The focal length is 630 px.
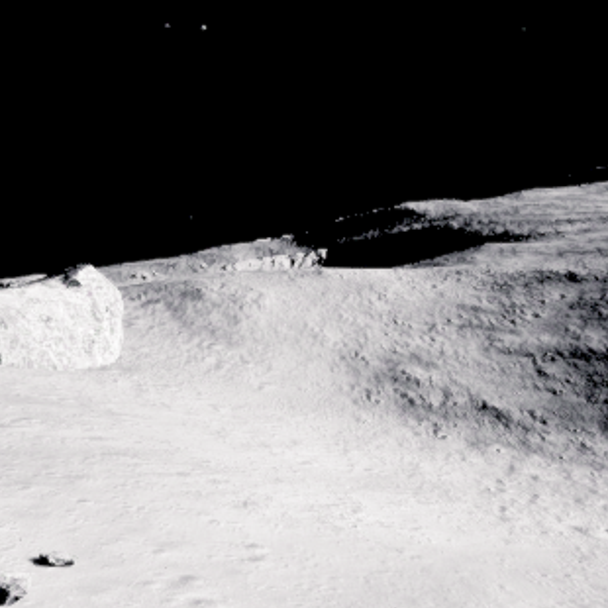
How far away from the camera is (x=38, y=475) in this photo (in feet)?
65.0

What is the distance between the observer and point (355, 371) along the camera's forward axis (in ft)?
191

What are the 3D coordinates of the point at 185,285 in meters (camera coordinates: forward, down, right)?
(79.99, -2.67, -13.92)

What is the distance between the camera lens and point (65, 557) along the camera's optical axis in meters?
14.2

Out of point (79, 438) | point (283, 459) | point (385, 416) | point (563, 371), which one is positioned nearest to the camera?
point (79, 438)

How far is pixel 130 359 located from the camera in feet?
177

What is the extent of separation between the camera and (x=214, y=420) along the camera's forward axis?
132 feet

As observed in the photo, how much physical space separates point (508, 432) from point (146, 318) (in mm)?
37863

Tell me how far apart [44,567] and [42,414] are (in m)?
16.7

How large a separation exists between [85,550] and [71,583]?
1680 mm

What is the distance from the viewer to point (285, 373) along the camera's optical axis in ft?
186

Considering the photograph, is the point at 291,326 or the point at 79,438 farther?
the point at 291,326

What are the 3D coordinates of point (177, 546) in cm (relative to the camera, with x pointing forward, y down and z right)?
(1638, 560, -282)

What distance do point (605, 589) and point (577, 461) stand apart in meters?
22.5

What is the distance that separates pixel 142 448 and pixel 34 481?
22.6 feet

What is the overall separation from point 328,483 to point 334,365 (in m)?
32.0

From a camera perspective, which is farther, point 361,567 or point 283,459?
point 283,459

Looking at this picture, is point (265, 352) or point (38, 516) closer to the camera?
point (38, 516)

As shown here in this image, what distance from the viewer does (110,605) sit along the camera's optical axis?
42.1 feet

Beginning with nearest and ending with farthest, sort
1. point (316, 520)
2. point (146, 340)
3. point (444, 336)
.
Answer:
point (316, 520) < point (146, 340) < point (444, 336)

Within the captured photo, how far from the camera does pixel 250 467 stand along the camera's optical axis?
26789 millimetres

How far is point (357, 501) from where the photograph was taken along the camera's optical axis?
25156 millimetres

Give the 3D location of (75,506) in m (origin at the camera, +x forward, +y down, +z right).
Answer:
(17.68, 4.96, -5.56)
